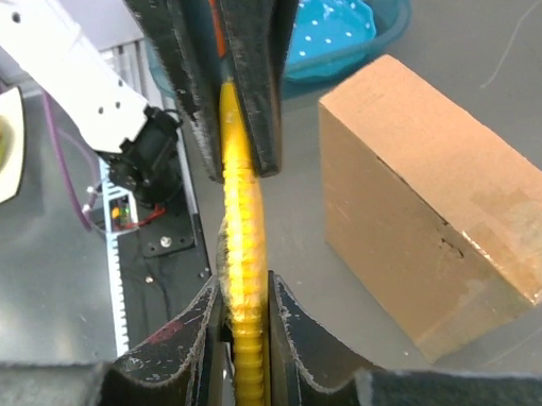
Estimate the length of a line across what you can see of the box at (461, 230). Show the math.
Real size ≈ 17.8 cm
Opposite edges: (337, 87), (528, 308)
Size in the image = √((528 − 337)² + (308 − 87)²) = 292 px
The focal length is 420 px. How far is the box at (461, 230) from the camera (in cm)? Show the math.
Depth = focal length × real size ÷ size in the image = 420 × 17.8 ÷ 292 = 25.6 cm
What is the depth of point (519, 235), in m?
0.23
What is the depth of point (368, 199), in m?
0.32
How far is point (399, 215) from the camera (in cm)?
28.6
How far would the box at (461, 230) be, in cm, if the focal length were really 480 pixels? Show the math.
Depth = focal length × real size ÷ size in the image = 480 × 17.8 ÷ 292 = 29.3 cm
